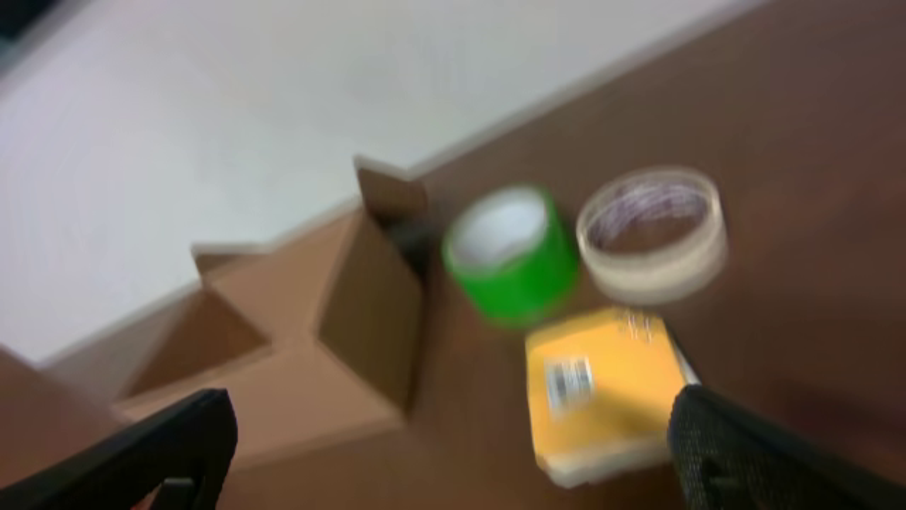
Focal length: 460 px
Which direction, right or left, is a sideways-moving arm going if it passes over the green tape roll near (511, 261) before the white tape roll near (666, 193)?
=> Right
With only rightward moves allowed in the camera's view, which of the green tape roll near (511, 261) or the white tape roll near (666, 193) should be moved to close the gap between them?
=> The green tape roll
